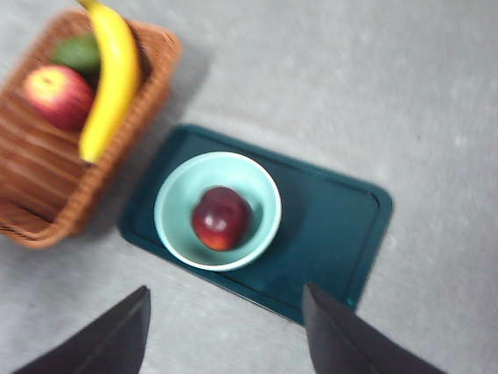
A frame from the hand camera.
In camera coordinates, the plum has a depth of 14.6 inches.
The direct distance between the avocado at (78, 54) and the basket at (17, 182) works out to 6.9 inches.
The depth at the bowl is 15.6 inches.
